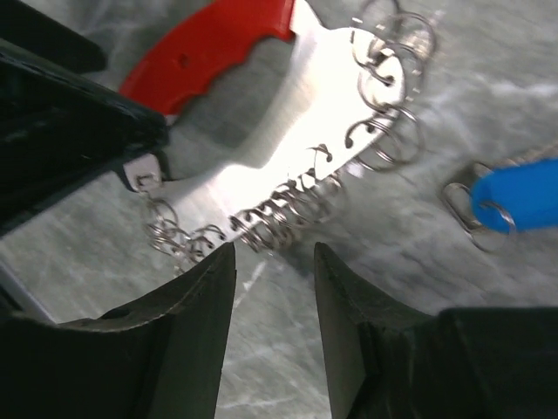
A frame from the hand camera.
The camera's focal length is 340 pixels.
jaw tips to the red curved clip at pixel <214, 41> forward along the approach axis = 6.5 cm
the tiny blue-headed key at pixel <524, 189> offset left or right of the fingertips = Right 8.3 cm
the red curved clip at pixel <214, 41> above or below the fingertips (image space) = Above
